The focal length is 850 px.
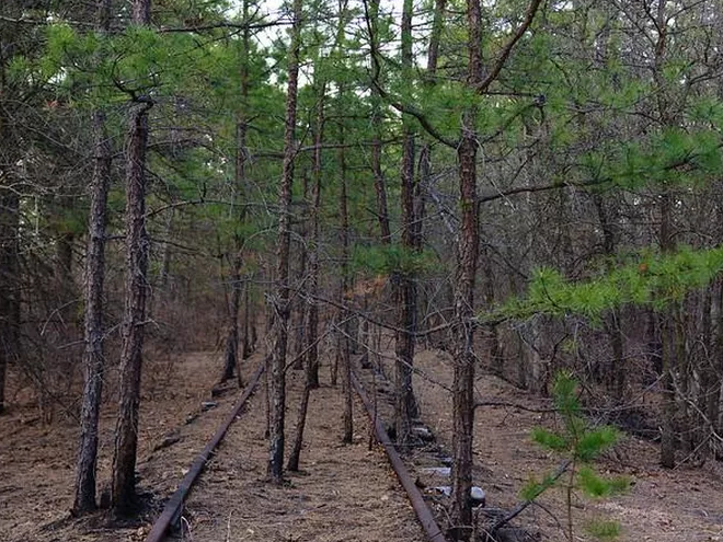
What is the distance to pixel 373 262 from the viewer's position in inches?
362

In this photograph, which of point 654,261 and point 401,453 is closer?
point 654,261

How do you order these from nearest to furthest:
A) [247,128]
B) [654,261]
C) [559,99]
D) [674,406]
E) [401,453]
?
[654,261]
[559,99]
[401,453]
[674,406]
[247,128]

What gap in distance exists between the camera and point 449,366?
2281cm

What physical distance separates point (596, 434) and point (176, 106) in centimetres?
526

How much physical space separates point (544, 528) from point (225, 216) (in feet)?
23.0

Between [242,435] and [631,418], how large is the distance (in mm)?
7607

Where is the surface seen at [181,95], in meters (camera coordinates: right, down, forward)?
(-1.71, -1.66, 8.09)

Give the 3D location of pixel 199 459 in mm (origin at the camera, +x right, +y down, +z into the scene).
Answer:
(-1846, 2153, 9666)

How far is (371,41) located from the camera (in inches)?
257

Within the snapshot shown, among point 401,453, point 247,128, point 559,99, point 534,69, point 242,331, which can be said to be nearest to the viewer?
point 559,99

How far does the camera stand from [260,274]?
18489 millimetres

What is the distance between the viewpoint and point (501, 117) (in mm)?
6585

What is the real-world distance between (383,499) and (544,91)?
13.8 ft

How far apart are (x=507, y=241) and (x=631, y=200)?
2.83 metres

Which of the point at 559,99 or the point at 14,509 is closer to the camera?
the point at 559,99

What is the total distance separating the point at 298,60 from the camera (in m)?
9.24

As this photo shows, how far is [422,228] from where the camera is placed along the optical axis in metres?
11.7

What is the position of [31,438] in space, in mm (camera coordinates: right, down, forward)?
(-5609, 2847, 14377)

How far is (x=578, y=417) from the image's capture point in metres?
5.35

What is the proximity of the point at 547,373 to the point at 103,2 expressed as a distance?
9310 millimetres

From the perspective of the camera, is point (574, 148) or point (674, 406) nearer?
point (574, 148)

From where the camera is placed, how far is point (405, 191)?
37.5 ft
